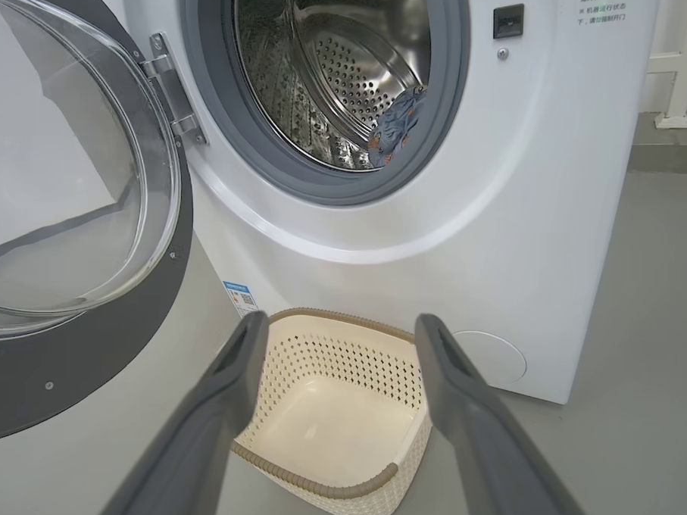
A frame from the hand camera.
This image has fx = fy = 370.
Question: depth of the spot at pixel x=654, y=316
[inches] Roughly is fine. Tell me briefly.
Answer: Roughly 22 inches from the viewpoint.

Question: Distance of the spot at pixel x=160, y=376 from the lens? [inches] Roughly is fine. Tell me briefly.
Answer: I'd say 27 inches.

Question: How far away from the viewer does the spot at pixel x=652, y=265 sit? [inches] Roughly is fine. Tell me briefly.
Answer: It's about 26 inches away.

Question: If you measured from the camera, would the spot at pixel x=129, y=428 or the spot at pixel x=369, y=251 be closer? Tell me briefly.
Answer: Going with the spot at pixel x=369, y=251.

Question: How far off is the spot at pixel x=652, y=265 from the spot at pixel x=369, y=251? [inches] Roughly is fine. Tell me briefly.
Answer: It comes to 21 inches.

Question: Check whether the distance from the camera to the spot at pixel x=282, y=349 exceeds 10 inches.
Answer: yes

Question: Camera-to-spot at pixel x=298, y=110 range? [inches] Roughly is fine. Tell me briefly.
Answer: Looks like 26 inches.

